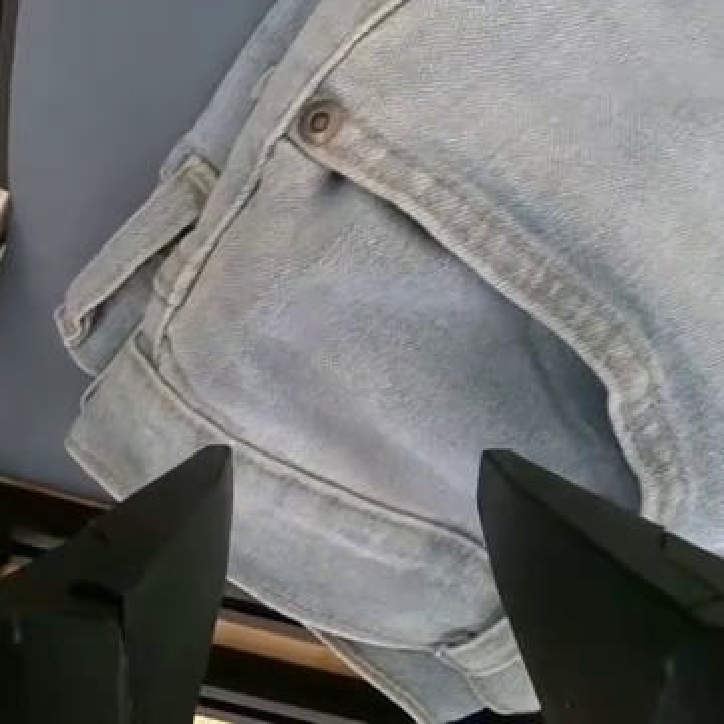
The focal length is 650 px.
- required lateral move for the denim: right
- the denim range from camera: 0.131 m
